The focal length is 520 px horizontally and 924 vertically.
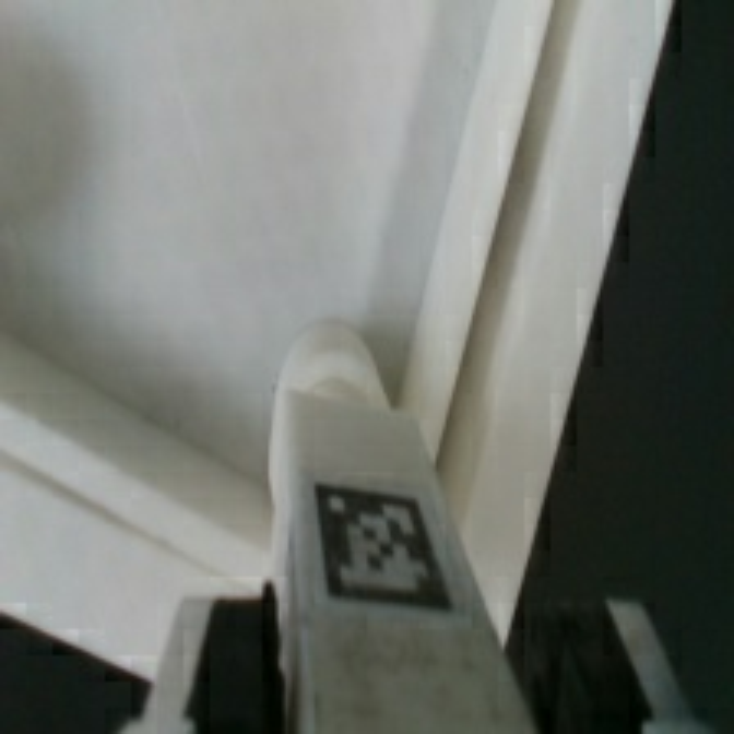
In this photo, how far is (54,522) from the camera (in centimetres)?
12.4

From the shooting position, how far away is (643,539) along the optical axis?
18.3cm

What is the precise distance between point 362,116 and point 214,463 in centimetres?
7.1

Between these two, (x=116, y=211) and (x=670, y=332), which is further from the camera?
(x=670, y=332)

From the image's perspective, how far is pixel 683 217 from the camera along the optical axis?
0.171 metres

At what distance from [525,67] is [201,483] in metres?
0.105

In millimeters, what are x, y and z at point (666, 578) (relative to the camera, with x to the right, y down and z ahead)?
(106, 44, 187)

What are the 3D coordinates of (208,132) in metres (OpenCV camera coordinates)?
(-0.046, -0.036, 0.144)

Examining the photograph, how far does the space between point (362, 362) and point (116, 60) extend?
0.080m

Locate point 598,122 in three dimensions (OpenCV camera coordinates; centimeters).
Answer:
(5.8, -3.4, 13.3)

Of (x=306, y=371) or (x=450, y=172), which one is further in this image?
(x=450, y=172)

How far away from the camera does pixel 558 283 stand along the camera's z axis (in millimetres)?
137

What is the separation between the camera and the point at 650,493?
0.181 meters

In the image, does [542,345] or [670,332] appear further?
[670,332]

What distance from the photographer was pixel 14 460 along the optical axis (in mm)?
121

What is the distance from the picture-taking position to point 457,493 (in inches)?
5.54

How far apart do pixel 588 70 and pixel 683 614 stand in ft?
0.410

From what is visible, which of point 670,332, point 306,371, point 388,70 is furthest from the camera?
point 670,332

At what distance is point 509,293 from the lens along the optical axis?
5.35 inches

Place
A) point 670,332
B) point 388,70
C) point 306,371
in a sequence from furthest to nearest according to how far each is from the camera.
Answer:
1. point 670,332
2. point 388,70
3. point 306,371

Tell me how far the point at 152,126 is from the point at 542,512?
0.455ft

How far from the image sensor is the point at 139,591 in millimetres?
129
